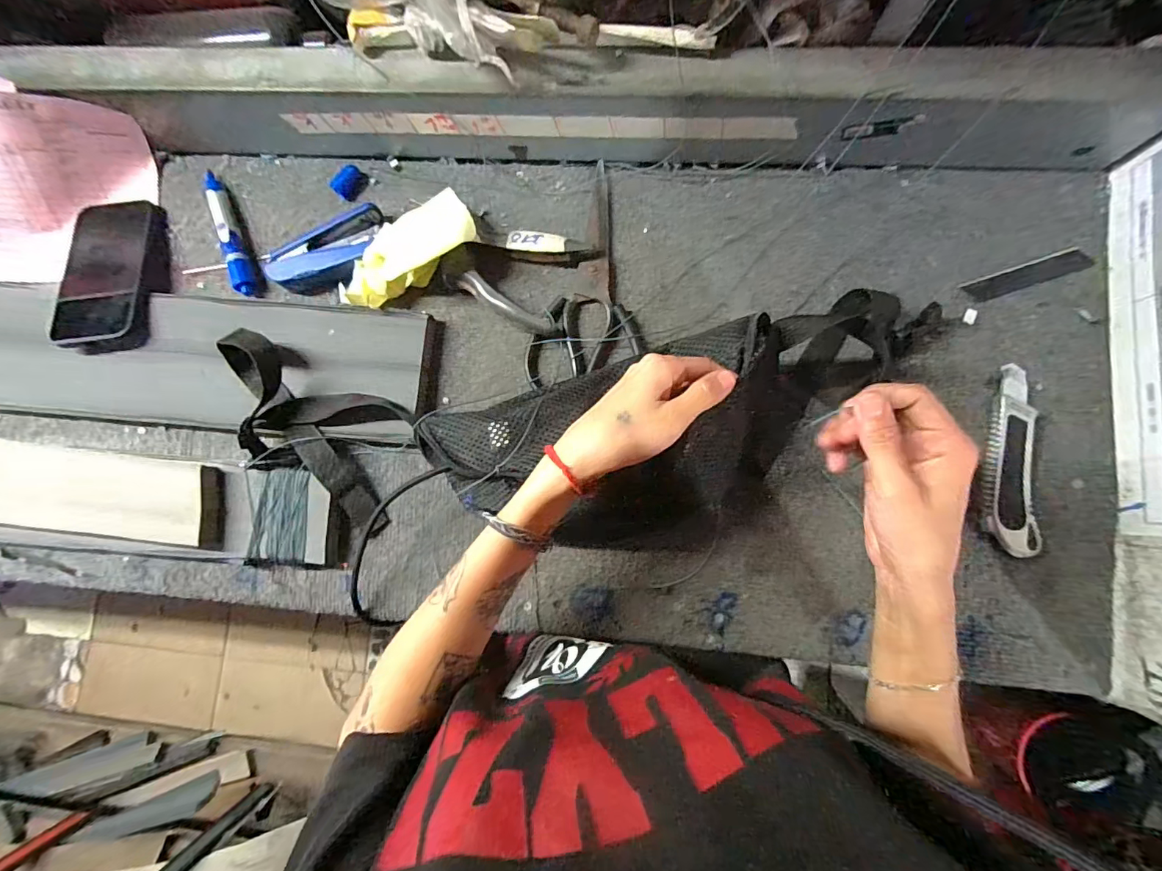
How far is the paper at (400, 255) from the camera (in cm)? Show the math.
Edge pixels: (344, 303), (462, 201)
Actual span across the view ≈ 13.2 cm
Span in the image = sqrt((462 - 344)^2 + (303 - 201)^2) = 156 px
Focal length ≈ 490 px
Distance from the camera = focal length * actual span / span in the image = 490 * 13.2 / 156 = 41.5 cm
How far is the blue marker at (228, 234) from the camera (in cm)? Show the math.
Edge pixels: (210, 170), (247, 297)
Actual span across the view ≈ 12.1 cm
Span in the image = sqrt((247 - 210)^2 + (297 - 170)^2) = 132 px
Distance from the camera = focal length * actual span / span in the image = 490 * 12.1 / 132 = 44.9 cm
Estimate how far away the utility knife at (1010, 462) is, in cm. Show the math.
Edge pixels: (1008, 363), (1013, 557)
Actual span across the view ≈ 15.2 cm
Span in the image = sqrt((1013 - 1008)^2 + (557 - 363)^2) = 194 px
Distance from the camera = focal length * actual span / span in the image = 490 * 15.2 / 194 = 38.4 cm
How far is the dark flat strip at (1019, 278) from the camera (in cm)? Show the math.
Edge pixels: (965, 295), (1088, 255)
Actual span across the view ≈ 10.7 cm
Span in the image = sqrt((1088 - 965)^2 + (295 - 255)^2) = 129 px
Distance from the camera = focal length * actual span / span in the image = 490 * 10.7 / 129 = 40.6 cm
